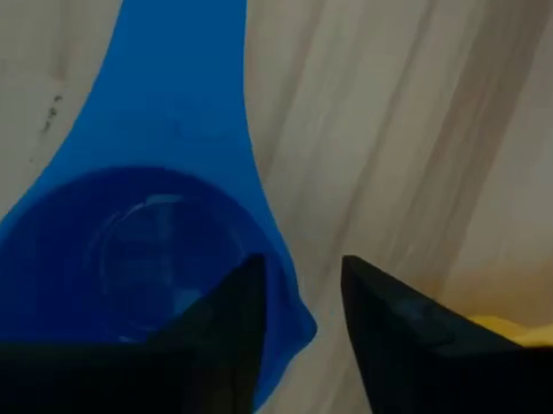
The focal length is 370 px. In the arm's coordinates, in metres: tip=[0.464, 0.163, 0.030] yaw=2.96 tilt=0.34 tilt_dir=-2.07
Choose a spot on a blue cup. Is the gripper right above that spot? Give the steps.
Blue cup: at (141, 216)
Going straight down, the gripper lands at: (294, 257)
Offset right in the picture ≈ -0.055 m
Offset up in the picture ≈ 0.016 m
Picture right, in the arm's axes = (cos(yaw), sin(yaw)) = (cos(2.96), sin(2.96)) = (-0.984, 0.181)
Picture up, in the arm's axes = (-sin(yaw), cos(yaw)) = (-0.181, -0.984)
Move = offset right × picture right + offset up × picture up = -0.055 × (-0.984, 0.181) + 0.016 × (-0.181, -0.984) = (0.051, -0.026) m
Target = tip + move = (0.464, 0.163) + (0.051, -0.026) = (0.515, 0.137) m
Distance to move = √(0.051² + (-0.026)²) = 0.057 m
Lined up (within 0.02 m)? 0.057 ≥ 0.02, so no
